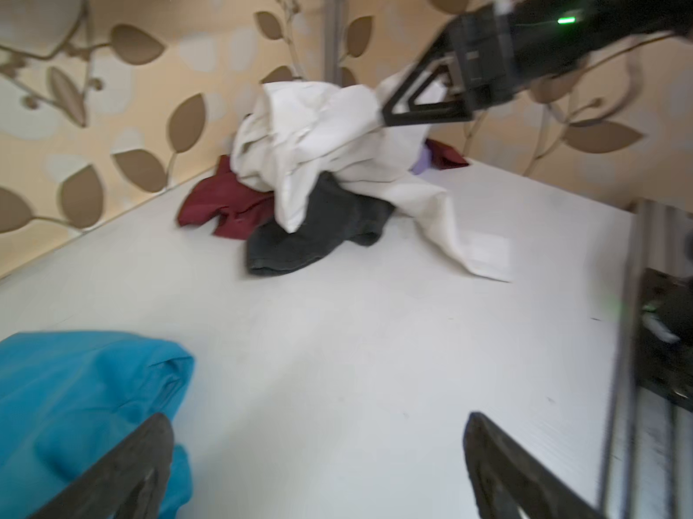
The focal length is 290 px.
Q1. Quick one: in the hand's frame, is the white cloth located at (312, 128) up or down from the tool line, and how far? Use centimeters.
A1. Up: 6 centimeters.

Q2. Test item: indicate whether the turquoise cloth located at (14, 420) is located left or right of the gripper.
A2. Left.

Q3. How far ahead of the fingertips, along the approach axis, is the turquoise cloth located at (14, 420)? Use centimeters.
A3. ~9 centimeters.

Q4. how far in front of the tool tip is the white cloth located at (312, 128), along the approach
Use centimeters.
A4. ~40 centimeters.

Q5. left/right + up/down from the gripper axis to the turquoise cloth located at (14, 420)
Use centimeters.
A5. Left: 23 centimeters, then down: 12 centimeters.

